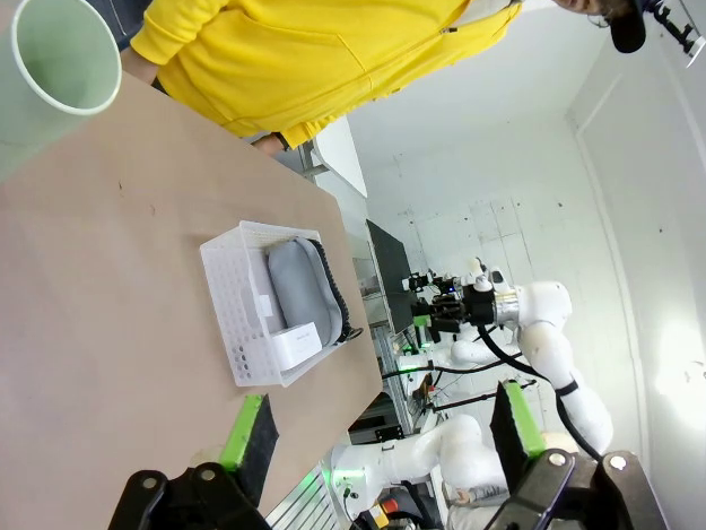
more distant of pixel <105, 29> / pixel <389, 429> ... pixel <389, 429>
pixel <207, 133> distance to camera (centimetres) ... 60.4
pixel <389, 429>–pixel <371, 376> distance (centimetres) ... 115.7
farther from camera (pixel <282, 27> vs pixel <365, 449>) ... pixel <365, 449>
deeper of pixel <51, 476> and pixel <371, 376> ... pixel <371, 376>
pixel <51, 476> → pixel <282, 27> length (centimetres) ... 63.0
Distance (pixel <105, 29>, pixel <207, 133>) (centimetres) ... 42.2
